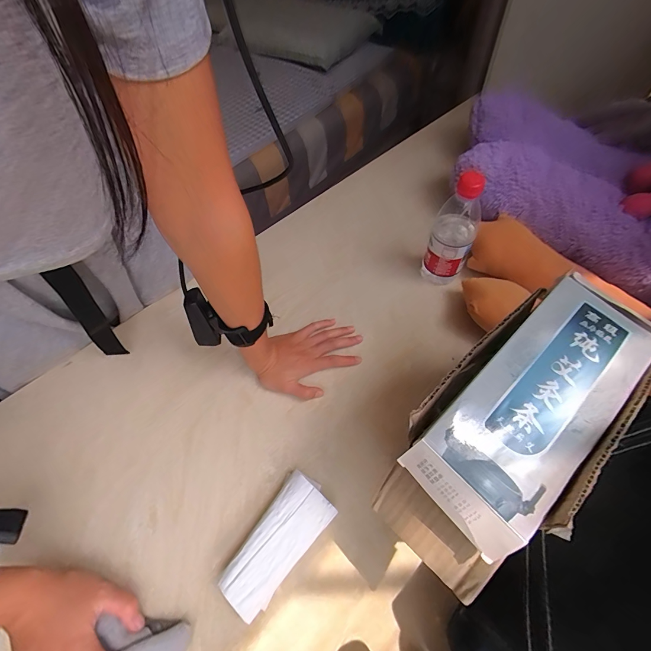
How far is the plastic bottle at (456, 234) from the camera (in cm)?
49.7
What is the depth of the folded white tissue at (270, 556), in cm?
36.2
